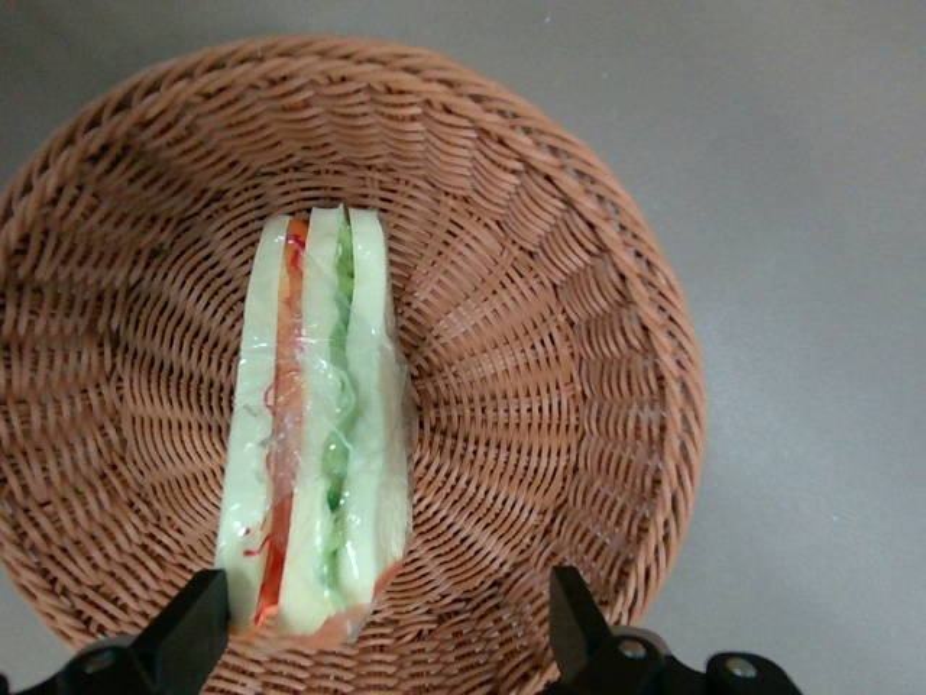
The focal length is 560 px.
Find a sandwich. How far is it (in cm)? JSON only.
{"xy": [310, 435], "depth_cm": 17.2}
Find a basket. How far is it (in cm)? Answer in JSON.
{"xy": [566, 361], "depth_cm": 25.0}
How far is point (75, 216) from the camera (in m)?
0.212
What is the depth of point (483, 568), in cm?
27.0
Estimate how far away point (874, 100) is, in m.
0.241
